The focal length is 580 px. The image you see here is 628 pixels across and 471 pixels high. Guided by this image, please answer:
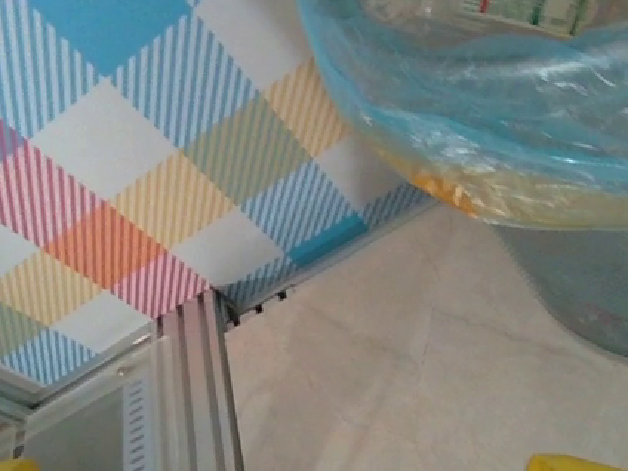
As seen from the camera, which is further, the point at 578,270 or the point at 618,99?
the point at 578,270

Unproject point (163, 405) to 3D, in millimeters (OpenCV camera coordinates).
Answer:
(-152, 172, 571)

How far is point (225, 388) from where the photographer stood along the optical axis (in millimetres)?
541

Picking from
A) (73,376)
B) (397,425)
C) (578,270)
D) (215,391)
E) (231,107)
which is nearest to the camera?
(578,270)

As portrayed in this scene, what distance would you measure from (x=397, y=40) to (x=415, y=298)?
12.02 inches

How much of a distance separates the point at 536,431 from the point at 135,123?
38.0cm

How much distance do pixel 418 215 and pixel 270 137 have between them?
15.3 cm

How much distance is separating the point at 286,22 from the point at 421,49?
0.895 ft

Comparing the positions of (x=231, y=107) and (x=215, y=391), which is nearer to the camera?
(x=231, y=107)

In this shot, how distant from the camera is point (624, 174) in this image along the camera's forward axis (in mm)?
194

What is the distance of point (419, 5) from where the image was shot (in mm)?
237

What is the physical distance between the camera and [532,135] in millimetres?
195

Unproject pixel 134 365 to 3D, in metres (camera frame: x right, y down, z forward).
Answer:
(-0.200, 0.144, 0.628)

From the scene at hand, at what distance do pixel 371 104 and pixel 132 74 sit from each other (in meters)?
0.279

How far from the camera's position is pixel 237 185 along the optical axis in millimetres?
548

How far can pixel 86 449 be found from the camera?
0.596 m

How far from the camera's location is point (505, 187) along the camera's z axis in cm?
22.3

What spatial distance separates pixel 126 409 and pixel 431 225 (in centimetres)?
36.4

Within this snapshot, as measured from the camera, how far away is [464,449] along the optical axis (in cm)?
40.2

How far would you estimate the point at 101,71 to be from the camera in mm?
442

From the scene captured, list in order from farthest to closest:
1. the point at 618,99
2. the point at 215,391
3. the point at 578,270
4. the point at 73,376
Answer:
the point at 73,376 > the point at 215,391 > the point at 578,270 > the point at 618,99

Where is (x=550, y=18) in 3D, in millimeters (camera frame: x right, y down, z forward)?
(91, -83, 235)

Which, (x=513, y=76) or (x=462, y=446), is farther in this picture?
(x=462, y=446)
